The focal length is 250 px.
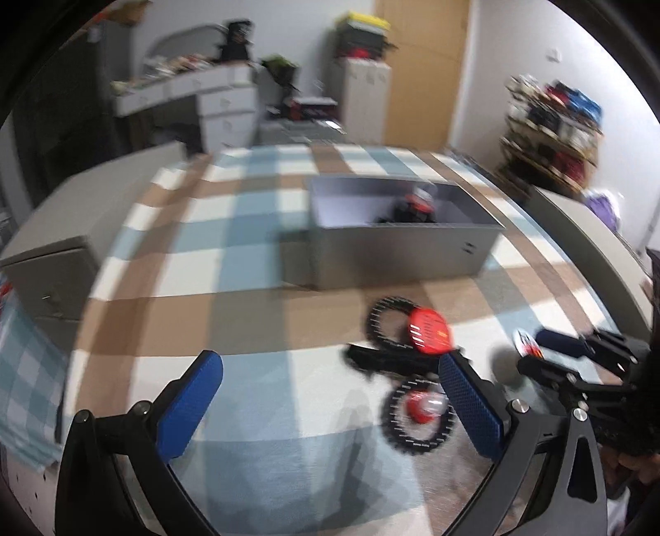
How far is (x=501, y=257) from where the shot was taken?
278 millimetres

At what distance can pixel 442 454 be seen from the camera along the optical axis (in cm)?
12.5

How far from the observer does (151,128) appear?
1.30m

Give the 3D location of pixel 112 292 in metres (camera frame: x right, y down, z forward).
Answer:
(-0.230, 0.011, 0.195)

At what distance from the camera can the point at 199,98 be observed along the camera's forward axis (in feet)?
3.52

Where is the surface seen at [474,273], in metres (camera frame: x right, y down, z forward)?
(0.157, -0.009, 0.244)

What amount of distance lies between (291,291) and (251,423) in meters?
0.11

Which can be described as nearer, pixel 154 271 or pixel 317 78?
pixel 154 271

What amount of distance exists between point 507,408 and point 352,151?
1.802ft

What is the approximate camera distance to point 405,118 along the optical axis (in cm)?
184.1

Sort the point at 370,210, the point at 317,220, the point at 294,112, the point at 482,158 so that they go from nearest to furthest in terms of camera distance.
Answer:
the point at 317,220 < the point at 370,210 < the point at 294,112 < the point at 482,158

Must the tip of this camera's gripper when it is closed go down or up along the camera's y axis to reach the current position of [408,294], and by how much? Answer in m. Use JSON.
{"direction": "up", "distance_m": 0.023}

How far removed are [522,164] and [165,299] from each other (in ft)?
6.40

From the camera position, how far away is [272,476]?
0.11 m

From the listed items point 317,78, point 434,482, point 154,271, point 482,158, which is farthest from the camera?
point 482,158

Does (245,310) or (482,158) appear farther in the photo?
(482,158)

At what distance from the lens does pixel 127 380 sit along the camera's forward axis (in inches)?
5.45

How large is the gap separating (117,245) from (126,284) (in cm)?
7.9

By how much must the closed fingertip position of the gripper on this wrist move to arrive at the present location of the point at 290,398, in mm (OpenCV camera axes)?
(-26, 41, 21)

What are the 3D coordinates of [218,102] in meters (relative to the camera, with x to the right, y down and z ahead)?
(-0.672, -1.077, 1.132)

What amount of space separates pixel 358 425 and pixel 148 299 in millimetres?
210

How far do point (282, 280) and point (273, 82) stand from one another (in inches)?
74.97

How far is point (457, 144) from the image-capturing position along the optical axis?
6.562ft

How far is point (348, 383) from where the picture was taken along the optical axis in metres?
0.16

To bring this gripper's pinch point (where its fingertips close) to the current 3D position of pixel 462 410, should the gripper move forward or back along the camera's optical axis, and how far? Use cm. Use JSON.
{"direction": "back", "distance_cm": 5.1}

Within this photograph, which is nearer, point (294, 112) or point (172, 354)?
point (172, 354)

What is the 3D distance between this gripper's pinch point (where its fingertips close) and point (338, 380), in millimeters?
46
